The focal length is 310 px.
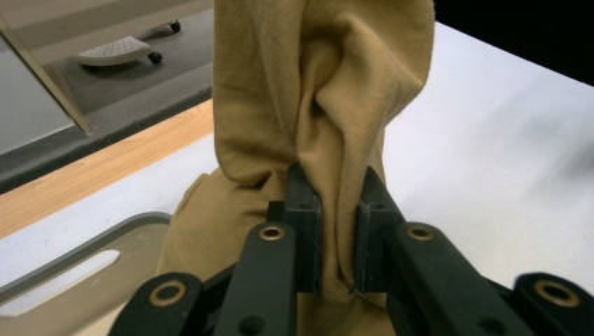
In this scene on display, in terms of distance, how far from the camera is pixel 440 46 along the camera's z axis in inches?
21.71

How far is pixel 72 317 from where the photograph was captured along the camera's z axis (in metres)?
0.260

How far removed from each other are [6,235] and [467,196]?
53.7 centimetres

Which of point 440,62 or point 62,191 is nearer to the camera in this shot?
point 62,191

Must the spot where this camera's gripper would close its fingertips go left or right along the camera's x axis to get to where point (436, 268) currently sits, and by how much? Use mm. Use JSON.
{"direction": "right", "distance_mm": 18}

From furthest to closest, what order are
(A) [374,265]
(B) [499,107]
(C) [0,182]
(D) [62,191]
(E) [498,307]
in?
(C) [0,182]
(B) [499,107]
(D) [62,191]
(A) [374,265]
(E) [498,307]

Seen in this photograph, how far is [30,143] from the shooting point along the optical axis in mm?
1234

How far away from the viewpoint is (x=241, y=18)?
8.9 cm

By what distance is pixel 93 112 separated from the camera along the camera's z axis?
1404 millimetres

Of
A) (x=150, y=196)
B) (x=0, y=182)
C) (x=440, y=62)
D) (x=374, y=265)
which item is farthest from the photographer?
(x=0, y=182)

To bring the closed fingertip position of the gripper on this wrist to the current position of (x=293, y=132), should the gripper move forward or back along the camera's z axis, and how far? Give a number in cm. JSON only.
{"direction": "back", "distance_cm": 2.0}

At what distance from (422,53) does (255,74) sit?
2.01 inches

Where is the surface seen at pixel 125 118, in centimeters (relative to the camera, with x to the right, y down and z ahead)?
(-78.1, -22.7, 137.5)

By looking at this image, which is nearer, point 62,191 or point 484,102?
point 62,191

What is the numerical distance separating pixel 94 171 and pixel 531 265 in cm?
52.5

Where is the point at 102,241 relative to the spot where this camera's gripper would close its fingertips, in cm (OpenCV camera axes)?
(-16.1, 5.0, 12.2)

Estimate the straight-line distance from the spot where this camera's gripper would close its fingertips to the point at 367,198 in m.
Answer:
0.031

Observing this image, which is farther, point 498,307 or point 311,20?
point 311,20

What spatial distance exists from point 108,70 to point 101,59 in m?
0.118

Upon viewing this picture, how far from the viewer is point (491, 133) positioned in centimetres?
41.0

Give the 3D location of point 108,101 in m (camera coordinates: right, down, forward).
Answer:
(-0.909, -0.322, 1.456)

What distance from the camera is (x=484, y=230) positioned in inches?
12.67

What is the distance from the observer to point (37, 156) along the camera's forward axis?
1208 millimetres

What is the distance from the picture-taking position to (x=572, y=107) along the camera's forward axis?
43.7cm

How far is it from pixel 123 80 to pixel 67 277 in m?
1.575

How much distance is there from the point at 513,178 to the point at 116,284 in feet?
1.451

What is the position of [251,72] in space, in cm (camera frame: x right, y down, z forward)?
(-1.5, -3.1, 9.8)
